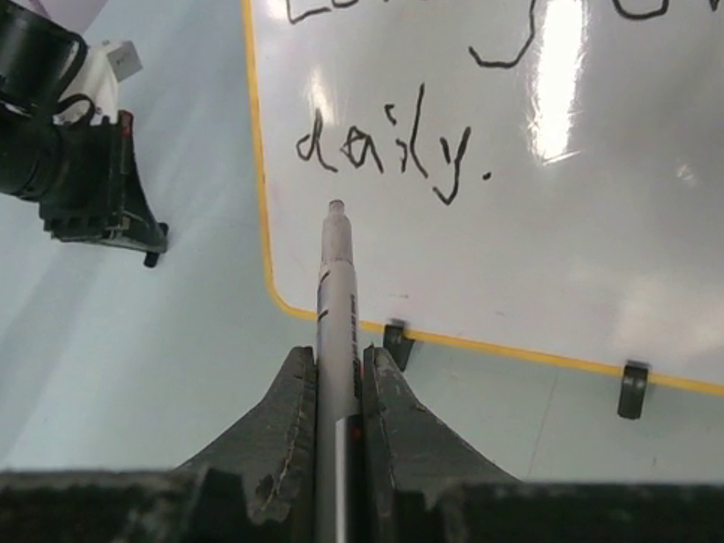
Seen from the camera, the spot at pixel (8, 314) lies at a depth of 0.607 m.
Seen from the camera, the spot at pixel (219, 458) lies at a depth of 0.083 m.
The camera's distance to the spot at pixel (301, 379) comes out to 0.117 m.
